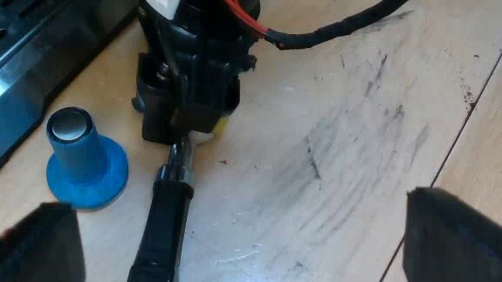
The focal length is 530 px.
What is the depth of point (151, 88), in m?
0.266
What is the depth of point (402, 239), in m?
0.343
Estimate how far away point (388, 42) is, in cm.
41.8
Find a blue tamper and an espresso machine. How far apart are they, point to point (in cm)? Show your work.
Blue tamper: pixel (83, 161), depth: about 30.3 cm
Espresso machine: pixel (5, 60), depth: about 32.2 cm
Gap across the image: about 7.9 cm
Depth gap = 32.2 - 30.3 = 1.9 cm
Total distance = sqrt(gap across the image^2 + depth gap^2) = sqrt(7.9^2 + 1.9^2) = 8.1 cm
